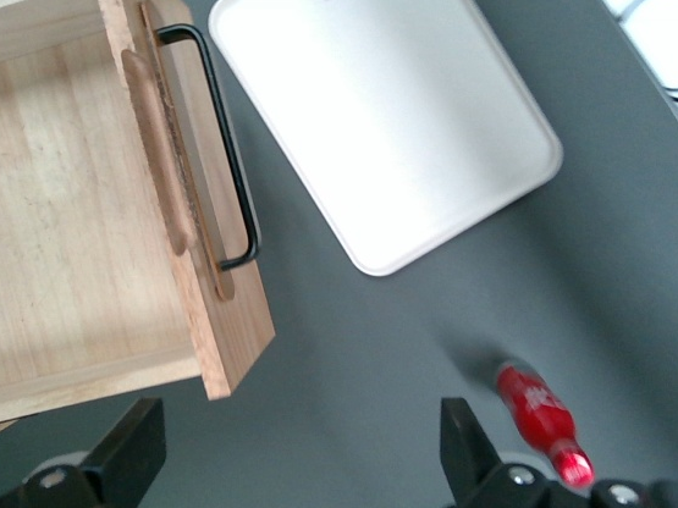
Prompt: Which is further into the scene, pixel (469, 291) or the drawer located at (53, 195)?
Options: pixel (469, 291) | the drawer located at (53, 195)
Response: pixel (469, 291)

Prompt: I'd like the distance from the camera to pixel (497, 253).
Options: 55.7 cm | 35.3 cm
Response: 55.7 cm

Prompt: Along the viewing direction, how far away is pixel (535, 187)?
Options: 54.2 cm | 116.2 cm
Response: 54.2 cm

